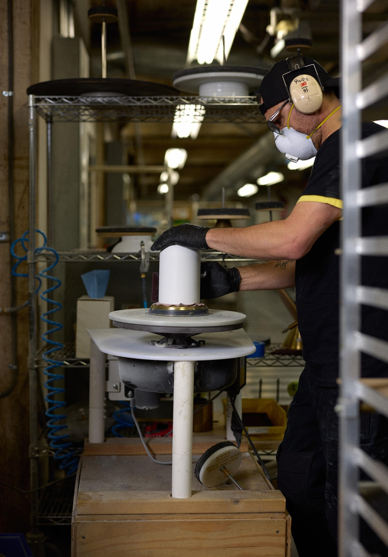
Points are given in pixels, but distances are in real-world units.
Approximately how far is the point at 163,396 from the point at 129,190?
861 centimetres

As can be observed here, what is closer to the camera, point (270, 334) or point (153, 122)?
point (153, 122)

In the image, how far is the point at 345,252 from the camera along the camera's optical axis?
74 cm

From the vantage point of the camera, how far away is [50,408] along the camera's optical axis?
8.94 ft

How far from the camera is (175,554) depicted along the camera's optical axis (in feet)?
4.79

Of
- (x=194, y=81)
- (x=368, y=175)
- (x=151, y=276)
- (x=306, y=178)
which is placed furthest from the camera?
(x=306, y=178)

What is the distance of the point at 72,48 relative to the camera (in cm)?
321

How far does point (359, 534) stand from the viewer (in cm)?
129

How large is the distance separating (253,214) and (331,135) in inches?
521

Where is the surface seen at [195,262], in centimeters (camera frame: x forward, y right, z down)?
(155, 1, -5)

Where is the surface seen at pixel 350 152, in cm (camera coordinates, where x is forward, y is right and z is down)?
(72, 21, -17)

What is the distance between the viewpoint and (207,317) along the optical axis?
1.49 m

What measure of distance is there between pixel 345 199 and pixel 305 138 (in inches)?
37.8

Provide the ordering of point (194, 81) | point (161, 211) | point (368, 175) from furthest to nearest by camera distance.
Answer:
point (161, 211) → point (194, 81) → point (368, 175)

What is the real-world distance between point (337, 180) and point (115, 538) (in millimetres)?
1134

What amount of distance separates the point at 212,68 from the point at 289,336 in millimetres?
1313

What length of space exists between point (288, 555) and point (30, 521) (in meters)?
1.25

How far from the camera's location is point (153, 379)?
4.87 feet

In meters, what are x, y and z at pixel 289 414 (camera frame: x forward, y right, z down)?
(1.81, 0.33, 0.47)

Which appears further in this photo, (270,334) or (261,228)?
(270,334)

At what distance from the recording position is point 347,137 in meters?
0.73

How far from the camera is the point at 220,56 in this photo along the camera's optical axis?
401 cm

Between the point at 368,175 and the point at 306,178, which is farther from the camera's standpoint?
the point at 306,178
